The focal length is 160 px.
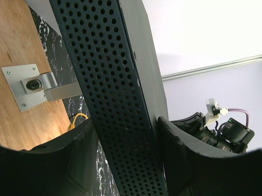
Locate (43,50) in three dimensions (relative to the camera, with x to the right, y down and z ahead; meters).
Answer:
(-0.257, -0.144, 0.460)

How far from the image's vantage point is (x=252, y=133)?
0.44 metres

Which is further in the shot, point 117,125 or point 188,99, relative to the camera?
point 188,99

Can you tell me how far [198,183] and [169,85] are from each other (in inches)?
39.73

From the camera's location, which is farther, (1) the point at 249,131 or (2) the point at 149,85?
(1) the point at 249,131

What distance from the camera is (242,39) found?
0.76 metres

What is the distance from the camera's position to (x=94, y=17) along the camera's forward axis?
96 millimetres

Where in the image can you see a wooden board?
(28, 53)

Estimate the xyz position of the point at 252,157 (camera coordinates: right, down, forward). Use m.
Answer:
(0.029, 0.014, 0.038)

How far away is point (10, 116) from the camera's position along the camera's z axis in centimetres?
32.2

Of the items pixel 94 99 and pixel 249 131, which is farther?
pixel 249 131

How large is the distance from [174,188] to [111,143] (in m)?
0.05

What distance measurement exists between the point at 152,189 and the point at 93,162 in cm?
5.5

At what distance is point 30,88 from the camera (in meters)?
0.34

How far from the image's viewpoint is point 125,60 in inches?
3.98

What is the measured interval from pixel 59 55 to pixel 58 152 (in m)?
0.56

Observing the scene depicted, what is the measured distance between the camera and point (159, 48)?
74.0 cm

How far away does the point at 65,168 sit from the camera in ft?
0.22
